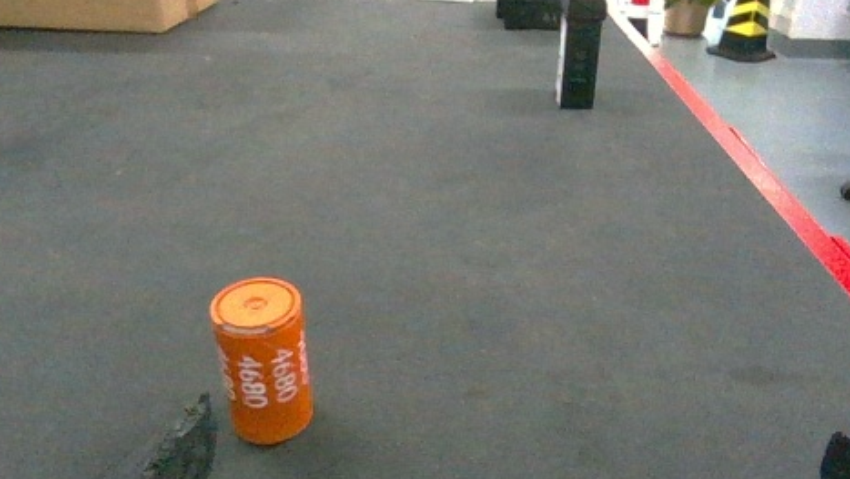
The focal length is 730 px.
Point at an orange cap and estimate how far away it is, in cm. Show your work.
Position in the image: (261, 357)
Opposite edges: (249, 279), (285, 441)
Span in pixels = √((285 - 249)² + (441 - 279)²) = 166 px
True span ≈ 9.0 cm
Distance = focal length × true span / span in pixels = 730 × 9.0 / 166 = 39.6 cm
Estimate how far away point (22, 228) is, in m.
0.60
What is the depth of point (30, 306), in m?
0.51
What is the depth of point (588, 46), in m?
0.86
